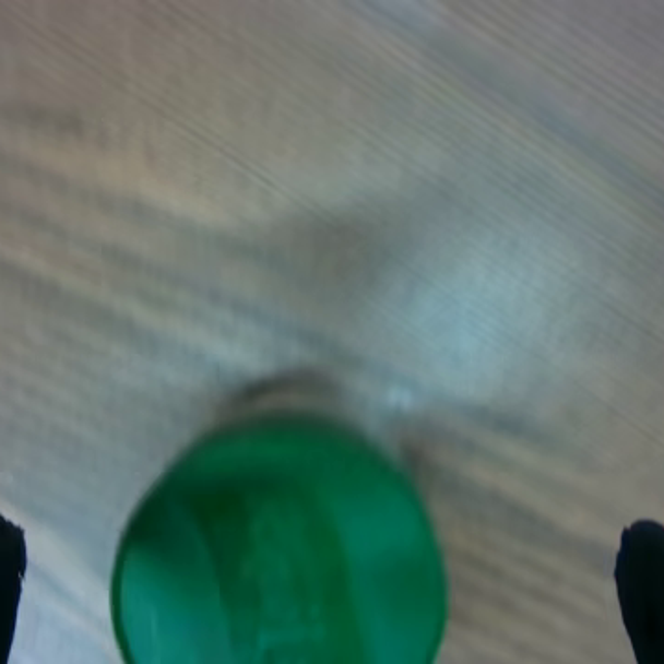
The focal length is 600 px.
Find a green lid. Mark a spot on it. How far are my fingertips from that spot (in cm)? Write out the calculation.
Where the fingertips would meet: at (330, 549), depth ≈ 9.5 cm
Green lid: at (277, 570), depth ≈ 11.2 cm
Forward = object depth − fingertip depth = 11.2 − 9.5 = 1.7 cm
Right of the fingertips ≈ -1.0 cm
Down from the fingertips ≈ 1.1 cm
Total distance = √(forward² + right² + down²) = √(1.7² + (-1.0)² + 1.1²) = 2.3 cm
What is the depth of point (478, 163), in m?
0.199
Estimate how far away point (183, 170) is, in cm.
19.8
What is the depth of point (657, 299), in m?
0.199
